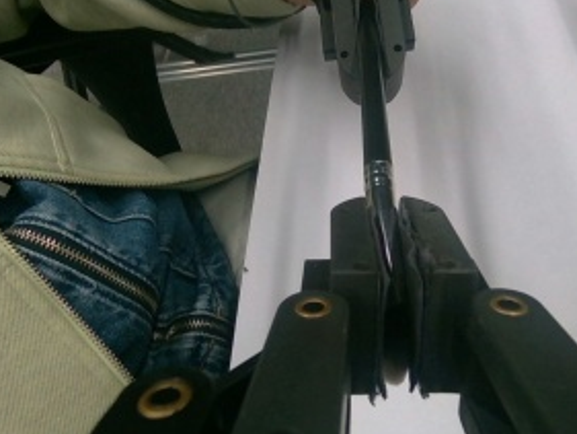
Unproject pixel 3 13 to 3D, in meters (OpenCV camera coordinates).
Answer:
(-0.232, -0.167, 0.391)

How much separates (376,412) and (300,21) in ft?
0.987

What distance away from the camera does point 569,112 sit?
0.839 feet

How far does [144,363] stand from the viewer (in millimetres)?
285

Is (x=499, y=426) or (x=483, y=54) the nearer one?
(x=499, y=426)

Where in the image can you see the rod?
(374, 122)

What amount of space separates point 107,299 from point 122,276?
1.4 centimetres

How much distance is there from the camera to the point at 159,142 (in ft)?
1.807

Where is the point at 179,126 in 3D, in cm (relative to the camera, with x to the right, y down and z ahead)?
(-30.3, -25.7, 130.4)

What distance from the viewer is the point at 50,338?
0.778ft

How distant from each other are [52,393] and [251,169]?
0.234 metres

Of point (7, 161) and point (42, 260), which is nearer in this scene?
point (42, 260)

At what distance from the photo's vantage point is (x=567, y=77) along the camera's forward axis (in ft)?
0.884

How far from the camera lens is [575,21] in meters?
0.291

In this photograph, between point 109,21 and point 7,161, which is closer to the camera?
point 7,161

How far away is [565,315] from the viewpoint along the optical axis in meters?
0.201

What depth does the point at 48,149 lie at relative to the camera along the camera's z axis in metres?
0.289

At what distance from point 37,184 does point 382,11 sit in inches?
8.29
